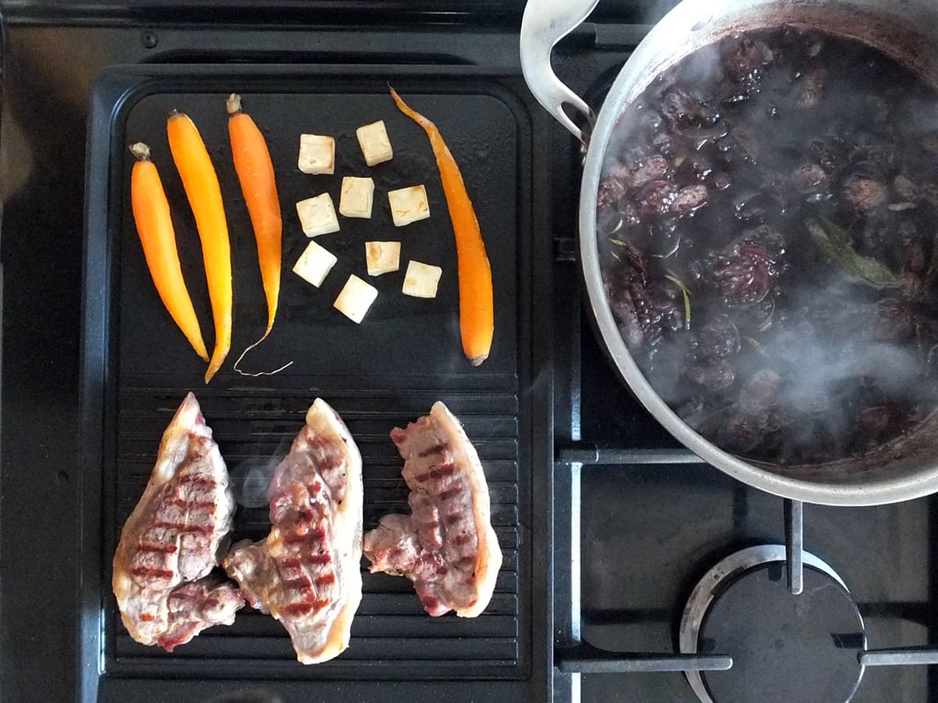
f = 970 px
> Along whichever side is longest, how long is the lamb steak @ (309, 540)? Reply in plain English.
A ruler laid along the lamb steak @ (309, 540) would read about 14.3 centimeters.
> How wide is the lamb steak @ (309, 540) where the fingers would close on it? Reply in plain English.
Side to side, the width of the lamb steak @ (309, 540) is about 6.8 centimeters.
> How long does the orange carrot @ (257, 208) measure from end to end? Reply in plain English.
The maximum extent of the orange carrot @ (257, 208) is roughly 16.3 centimeters.
